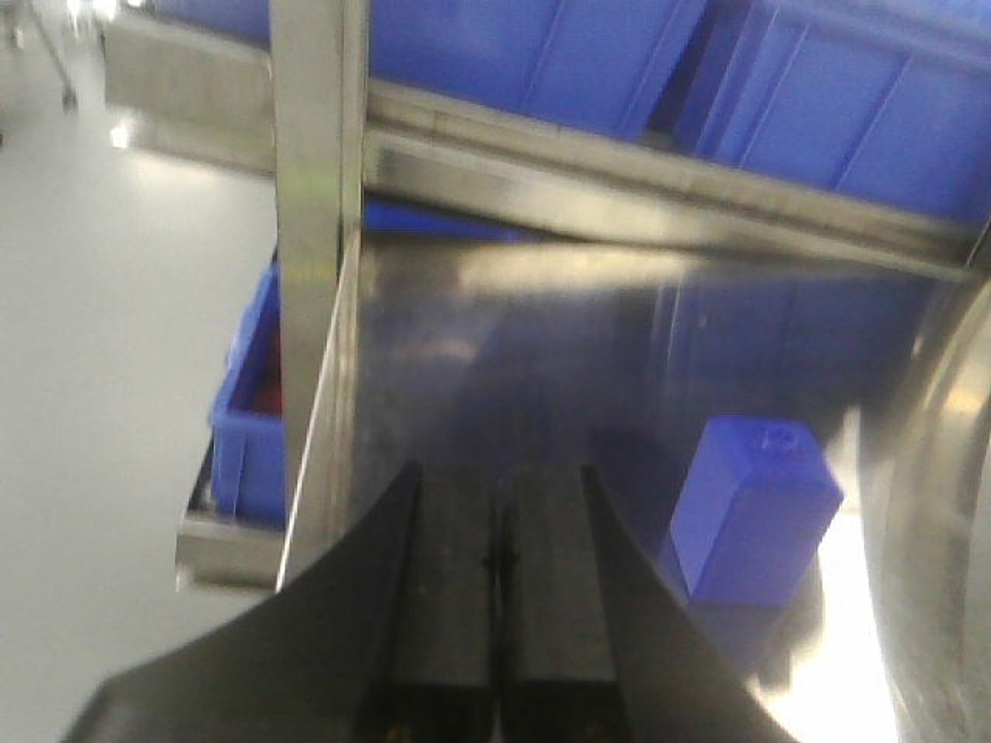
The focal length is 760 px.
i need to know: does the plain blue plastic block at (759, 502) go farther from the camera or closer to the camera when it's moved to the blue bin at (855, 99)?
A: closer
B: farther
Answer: B
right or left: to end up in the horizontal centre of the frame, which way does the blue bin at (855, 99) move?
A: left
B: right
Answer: A
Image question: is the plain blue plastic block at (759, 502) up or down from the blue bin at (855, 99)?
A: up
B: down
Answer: B
